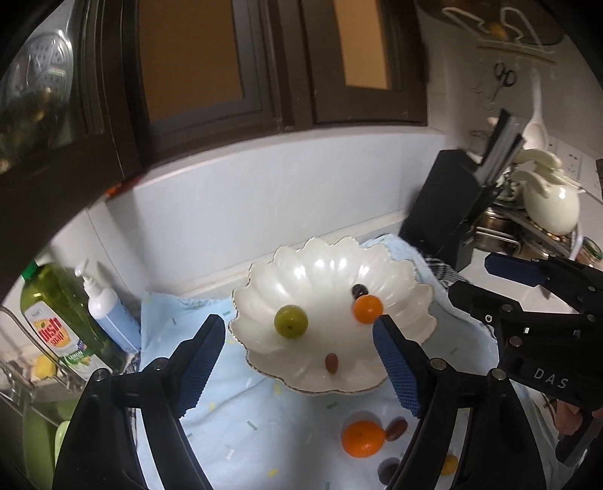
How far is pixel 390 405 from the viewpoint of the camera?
0.226 meters

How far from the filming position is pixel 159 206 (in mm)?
289

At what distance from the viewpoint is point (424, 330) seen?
9.81 inches

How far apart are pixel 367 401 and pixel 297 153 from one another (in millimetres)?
366

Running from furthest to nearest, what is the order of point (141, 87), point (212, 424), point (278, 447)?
point (141, 87) > point (212, 424) > point (278, 447)

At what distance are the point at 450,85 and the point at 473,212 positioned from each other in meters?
0.368

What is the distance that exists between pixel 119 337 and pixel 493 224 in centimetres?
78.2

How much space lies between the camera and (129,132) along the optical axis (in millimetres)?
234

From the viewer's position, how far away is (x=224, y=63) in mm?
323

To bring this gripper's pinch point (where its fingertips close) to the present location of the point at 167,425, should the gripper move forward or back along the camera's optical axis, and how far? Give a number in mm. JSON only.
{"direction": "back", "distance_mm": 86}

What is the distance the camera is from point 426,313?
0.879 ft

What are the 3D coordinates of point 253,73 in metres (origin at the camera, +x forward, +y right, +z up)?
(0.352, -0.092, 0.367)

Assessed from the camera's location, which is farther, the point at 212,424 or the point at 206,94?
the point at 206,94

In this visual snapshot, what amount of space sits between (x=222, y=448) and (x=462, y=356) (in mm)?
343

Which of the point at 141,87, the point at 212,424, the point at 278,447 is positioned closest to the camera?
the point at 278,447

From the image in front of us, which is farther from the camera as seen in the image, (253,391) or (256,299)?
(256,299)

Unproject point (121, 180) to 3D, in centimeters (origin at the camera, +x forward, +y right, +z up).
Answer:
(22.4, -23.1, 9.8)

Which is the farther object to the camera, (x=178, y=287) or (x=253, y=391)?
(x=178, y=287)

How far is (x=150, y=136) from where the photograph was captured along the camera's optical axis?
336mm

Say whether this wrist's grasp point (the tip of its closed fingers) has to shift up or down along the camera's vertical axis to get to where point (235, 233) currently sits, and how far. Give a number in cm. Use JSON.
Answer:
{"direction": "up", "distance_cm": 7.1}

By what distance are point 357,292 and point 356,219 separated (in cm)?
17.2

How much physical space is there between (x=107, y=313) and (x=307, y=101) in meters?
0.489

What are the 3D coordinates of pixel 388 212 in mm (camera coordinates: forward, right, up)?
(496, 206, 101)

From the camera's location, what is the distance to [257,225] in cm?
38.0

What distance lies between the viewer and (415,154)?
44.2 cm

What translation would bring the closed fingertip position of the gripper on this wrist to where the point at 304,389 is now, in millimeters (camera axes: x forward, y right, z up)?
(70, 6, -97)

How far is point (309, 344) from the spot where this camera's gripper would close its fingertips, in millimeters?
204
